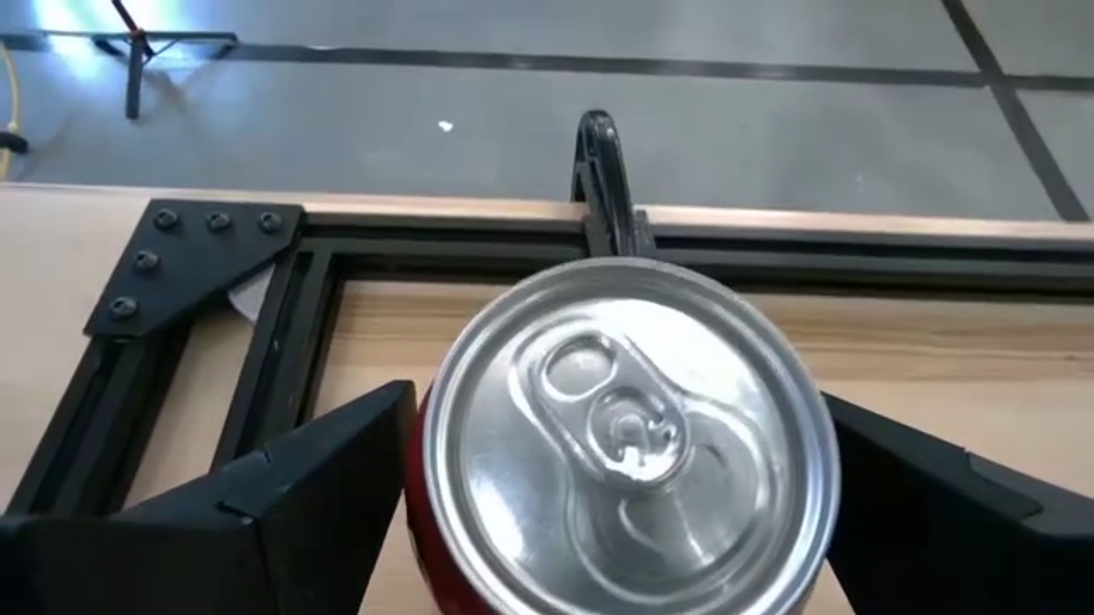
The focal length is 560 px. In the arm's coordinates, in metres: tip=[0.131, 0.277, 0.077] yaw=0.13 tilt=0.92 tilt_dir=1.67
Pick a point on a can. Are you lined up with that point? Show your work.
Can: pixel (624, 468)
Spot straight below the gripper: (602, 409)
Gap right in the picture ≈ -0.001 m
Gap up in the picture ≈ -0.020 m
Picture right, in the arm's axes = (cos(yaw), sin(yaw)) = (cos(0.13), sin(0.13)) = (0.992, 0.130)
Picture up, in the arm's axes = (-sin(yaw), cos(yaw)) = (-0.130, 0.992)
Move = gap right × picture right + gap up × picture up = -0.001 × (0.992, 0.130) + (-0.020) × (-0.130, 0.992) = (0.002, -0.020) m
Goal = tip + move = (0.131, 0.277) + (0.002, -0.020) = (0.133, 0.257) m
Length of the move = √(0.002² + (-0.020)²) = 0.02010 m
Lined up (within 0.02 m)? 0.02010 ≥ 0.02, so no
